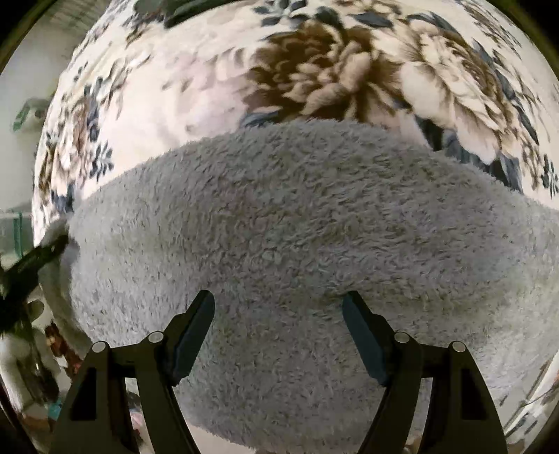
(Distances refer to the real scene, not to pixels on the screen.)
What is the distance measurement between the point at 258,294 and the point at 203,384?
0.062 m

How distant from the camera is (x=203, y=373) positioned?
0.084 metres

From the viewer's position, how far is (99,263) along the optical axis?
9.7cm

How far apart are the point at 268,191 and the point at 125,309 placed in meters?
0.102

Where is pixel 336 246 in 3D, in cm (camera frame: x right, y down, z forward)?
(1.9, 0.3, 6.9)

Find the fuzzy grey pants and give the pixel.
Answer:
[297,224]

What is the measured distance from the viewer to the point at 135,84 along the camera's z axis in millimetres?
117

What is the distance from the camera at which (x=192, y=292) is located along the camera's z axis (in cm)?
8.2

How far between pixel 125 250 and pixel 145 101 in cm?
11.6

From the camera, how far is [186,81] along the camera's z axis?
0.106 meters

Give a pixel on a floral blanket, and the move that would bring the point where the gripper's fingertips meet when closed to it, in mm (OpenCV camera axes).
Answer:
[217, 70], offset (-40, -143, -28)

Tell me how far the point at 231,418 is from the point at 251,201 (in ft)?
0.363

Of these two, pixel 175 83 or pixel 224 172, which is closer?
pixel 224 172

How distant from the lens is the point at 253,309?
78 millimetres

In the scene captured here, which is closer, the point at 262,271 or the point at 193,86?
the point at 262,271

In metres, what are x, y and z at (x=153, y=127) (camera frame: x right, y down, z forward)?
(-0.087, -0.076, 0.116)

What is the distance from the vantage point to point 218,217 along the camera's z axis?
77mm

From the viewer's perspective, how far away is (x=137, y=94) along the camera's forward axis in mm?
117
